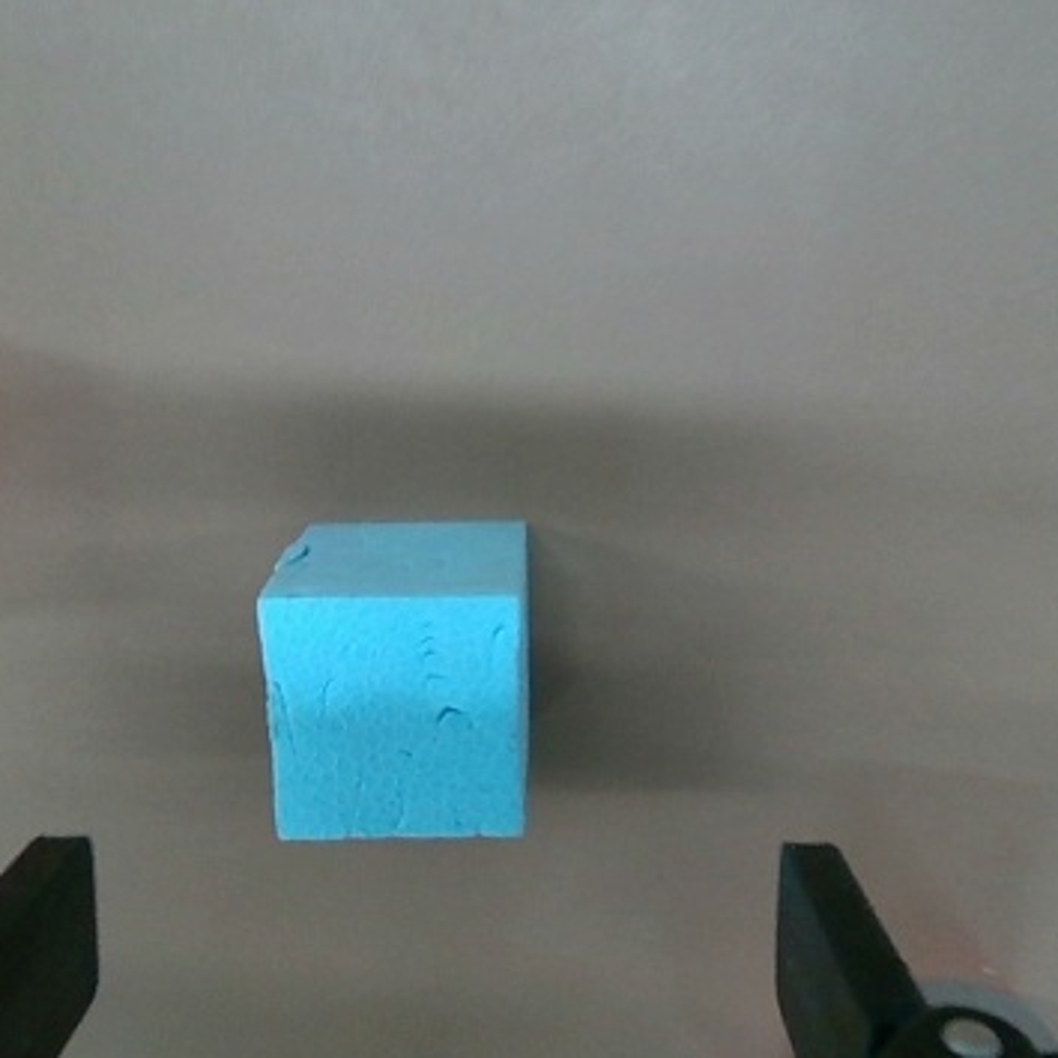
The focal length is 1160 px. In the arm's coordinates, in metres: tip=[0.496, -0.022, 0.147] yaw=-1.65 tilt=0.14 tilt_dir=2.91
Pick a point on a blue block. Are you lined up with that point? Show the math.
Blue block: at (396, 629)
Going straight down, the gripper lands at: (475, 620)
Error right in the image ≈ -0.018 m
Error up in the image ≈ -0.001 m
Image right, in the arm's axes = (cos(yaw), sin(yaw)) = (cos(-1.65), sin(-1.65)) = (-0.079, -0.997)
Image up, in the arm's axes = (-sin(yaw), cos(yaw)) = (0.997, -0.079)
Move = error right × image right + error up × image up = -0.018 × (-0.079, -0.997) + (-0.001) × (0.997, -0.079) = (0.000, 0.018) m
Goal = tip + move = (0.496, -0.022) + (0.000, 0.018) = (0.496, -0.004) m
Length of the move = √(0.000² + 0.018²) = 0.018 m
Lined up (within 0.02 m)? 0.018 < 0.02, so yes
